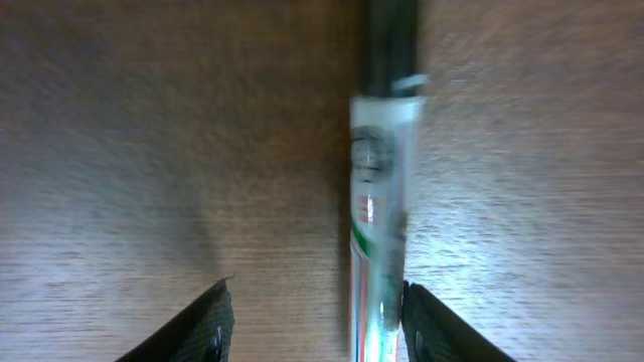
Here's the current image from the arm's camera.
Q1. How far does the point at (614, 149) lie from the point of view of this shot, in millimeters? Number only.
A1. 88

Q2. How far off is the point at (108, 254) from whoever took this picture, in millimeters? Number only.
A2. 100

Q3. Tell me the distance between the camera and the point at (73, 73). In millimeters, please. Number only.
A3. 80

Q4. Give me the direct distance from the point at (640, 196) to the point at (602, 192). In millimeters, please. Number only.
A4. 11

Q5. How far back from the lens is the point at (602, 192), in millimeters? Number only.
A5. 92

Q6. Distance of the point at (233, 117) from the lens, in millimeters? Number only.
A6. 84

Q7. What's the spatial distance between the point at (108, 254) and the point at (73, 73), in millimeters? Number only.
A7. 54

